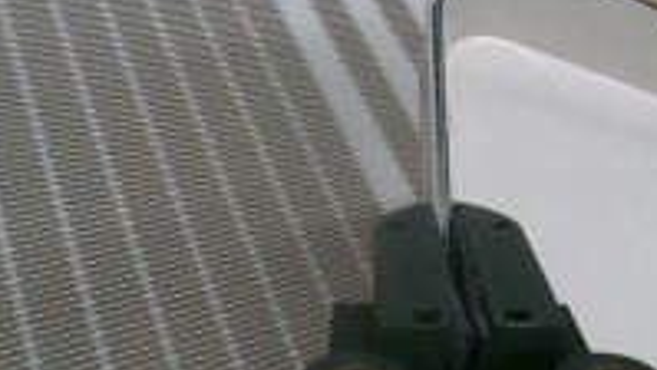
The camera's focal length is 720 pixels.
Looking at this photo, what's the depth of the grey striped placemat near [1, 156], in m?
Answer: 0.169 m
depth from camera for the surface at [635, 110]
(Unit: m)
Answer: 0.168 m
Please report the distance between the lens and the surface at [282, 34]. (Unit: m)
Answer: 0.217 m
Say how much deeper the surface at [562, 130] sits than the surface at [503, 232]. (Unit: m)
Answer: 0.071 m
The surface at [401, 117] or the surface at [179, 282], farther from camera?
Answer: the surface at [401, 117]
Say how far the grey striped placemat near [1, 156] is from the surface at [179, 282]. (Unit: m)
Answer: 0.051 m
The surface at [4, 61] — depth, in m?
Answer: 0.185 m
